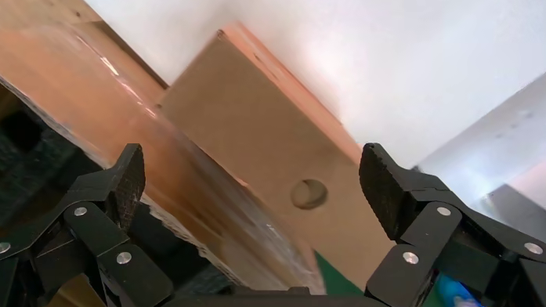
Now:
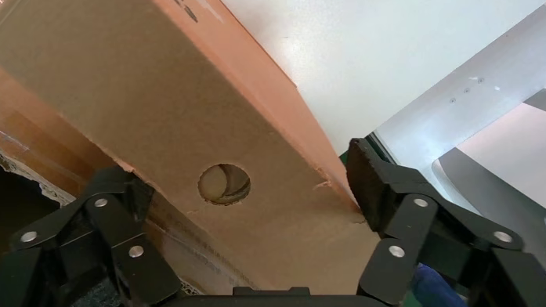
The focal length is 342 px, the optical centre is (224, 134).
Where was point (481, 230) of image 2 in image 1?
on the gripper
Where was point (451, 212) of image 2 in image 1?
on the gripper
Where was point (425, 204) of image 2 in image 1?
on the gripper
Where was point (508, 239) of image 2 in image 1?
on the gripper
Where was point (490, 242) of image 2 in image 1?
on the gripper
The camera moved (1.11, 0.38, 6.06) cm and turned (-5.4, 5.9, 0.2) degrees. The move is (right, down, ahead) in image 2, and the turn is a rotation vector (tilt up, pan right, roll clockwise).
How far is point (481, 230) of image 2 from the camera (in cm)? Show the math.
In image 1: it moves with the camera, so can't triangulate
Depth by eye ≈ 9.9 cm
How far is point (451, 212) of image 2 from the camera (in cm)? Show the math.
In image 1: it moves with the camera, so can't triangulate
Depth by eye ≈ 10.6 cm
